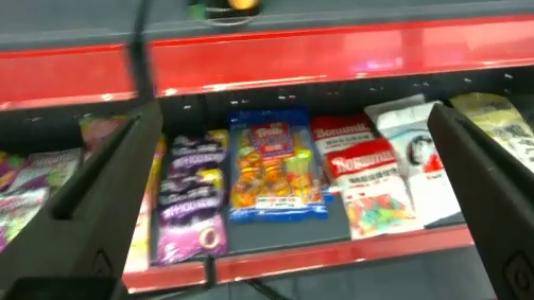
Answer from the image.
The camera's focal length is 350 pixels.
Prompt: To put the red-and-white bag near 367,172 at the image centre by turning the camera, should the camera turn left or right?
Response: Right.

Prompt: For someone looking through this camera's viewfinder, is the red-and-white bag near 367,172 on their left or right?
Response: Right.

